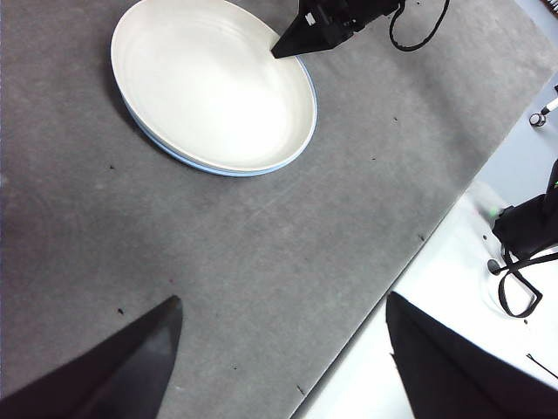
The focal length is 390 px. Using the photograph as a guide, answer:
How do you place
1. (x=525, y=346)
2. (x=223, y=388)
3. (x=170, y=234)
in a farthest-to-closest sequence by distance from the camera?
(x=525, y=346) > (x=170, y=234) > (x=223, y=388)

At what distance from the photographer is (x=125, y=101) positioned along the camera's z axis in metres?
0.341

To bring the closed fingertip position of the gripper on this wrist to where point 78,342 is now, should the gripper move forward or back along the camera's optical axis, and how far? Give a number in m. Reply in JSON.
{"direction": "forward", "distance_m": 0.160}

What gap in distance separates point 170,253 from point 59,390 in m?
0.265

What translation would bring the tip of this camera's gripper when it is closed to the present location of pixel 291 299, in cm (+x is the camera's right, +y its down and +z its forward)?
(0.5, 5.2, 23.8)

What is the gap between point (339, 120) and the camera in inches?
18.69

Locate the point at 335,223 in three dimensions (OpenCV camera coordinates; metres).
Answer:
(0.052, 0.014, 0.414)

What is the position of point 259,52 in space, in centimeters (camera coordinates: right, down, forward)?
(-3.0, -18.2, 45.9)

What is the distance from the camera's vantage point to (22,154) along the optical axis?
0.315 meters

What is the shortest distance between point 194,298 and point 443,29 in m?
0.585

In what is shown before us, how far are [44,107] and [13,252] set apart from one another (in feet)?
0.421

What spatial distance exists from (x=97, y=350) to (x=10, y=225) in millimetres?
261

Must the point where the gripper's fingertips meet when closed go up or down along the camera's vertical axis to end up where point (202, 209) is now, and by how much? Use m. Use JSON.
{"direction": "up", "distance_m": 0.031}

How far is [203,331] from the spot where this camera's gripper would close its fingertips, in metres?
0.219

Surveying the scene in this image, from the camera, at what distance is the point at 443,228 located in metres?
0.472

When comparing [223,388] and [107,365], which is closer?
[107,365]

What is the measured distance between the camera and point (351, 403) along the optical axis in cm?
34.5

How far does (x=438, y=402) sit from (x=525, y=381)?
0.021 m

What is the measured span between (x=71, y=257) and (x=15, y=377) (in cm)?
8.6

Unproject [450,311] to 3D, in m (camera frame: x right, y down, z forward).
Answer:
(0.176, 0.108, 0.426)

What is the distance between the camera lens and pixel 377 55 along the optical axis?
55.0 centimetres

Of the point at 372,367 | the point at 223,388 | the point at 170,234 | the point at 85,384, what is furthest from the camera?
the point at 372,367

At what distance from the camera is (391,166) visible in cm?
47.8

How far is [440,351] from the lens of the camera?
3.37 inches

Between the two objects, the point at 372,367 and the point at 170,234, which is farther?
the point at 372,367

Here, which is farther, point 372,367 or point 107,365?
point 372,367

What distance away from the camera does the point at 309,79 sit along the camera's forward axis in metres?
0.441
